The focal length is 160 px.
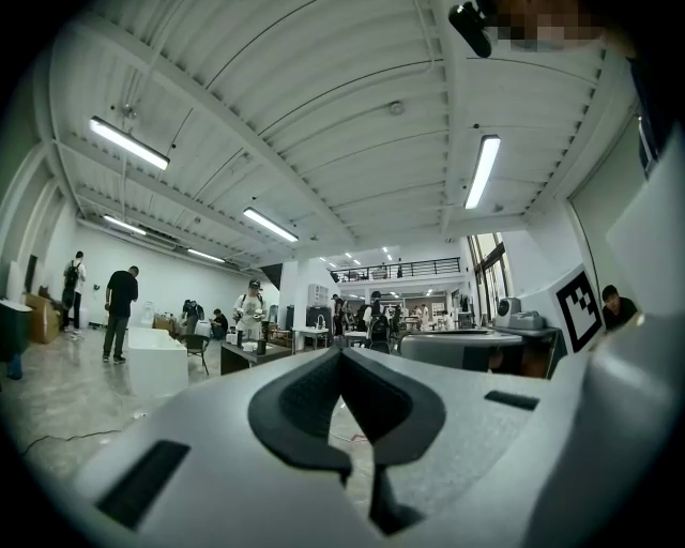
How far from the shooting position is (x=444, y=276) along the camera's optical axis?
485.1 centimetres

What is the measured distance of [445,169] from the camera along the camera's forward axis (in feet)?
5.465

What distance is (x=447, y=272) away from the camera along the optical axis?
4.851 m

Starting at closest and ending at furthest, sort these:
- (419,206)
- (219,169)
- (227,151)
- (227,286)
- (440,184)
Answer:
(227,151), (219,169), (440,184), (419,206), (227,286)

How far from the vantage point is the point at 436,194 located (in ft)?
7.050

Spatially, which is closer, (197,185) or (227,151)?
(227,151)

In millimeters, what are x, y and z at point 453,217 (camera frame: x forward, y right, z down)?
(2703, 2257, -1001)

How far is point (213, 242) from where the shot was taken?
3844 mm

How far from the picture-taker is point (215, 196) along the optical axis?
216.2cm

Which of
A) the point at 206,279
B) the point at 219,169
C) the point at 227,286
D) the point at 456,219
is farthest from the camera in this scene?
the point at 227,286

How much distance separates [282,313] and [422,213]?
4.302 meters

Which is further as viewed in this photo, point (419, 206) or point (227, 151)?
point (419, 206)

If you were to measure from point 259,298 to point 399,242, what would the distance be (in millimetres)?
2904

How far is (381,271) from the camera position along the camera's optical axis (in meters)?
5.206

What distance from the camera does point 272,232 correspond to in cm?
350.6

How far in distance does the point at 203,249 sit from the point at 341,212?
4016 millimetres

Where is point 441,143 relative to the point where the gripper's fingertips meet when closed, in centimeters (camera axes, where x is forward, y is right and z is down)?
(122.0, 112.7, -143.1)

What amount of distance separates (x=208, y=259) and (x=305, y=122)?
4747 mm

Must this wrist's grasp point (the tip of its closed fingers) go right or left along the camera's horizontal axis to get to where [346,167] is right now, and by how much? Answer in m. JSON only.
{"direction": "right", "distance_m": 0.089}

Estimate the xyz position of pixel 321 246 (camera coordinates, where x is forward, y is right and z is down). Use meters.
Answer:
(4.059, -0.431, -0.559)

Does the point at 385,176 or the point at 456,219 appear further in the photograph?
the point at 456,219

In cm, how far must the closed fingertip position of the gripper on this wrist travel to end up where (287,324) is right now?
472.5

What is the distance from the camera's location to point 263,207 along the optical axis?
8.433 feet

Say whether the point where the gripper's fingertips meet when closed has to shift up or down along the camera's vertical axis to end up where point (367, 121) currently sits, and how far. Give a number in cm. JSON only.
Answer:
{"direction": "up", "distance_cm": 147.5}

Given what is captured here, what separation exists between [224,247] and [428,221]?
529.8 centimetres

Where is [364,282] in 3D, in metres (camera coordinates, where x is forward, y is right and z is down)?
(5.229, 0.851, 0.442)

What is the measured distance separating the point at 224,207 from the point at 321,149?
2.108 meters
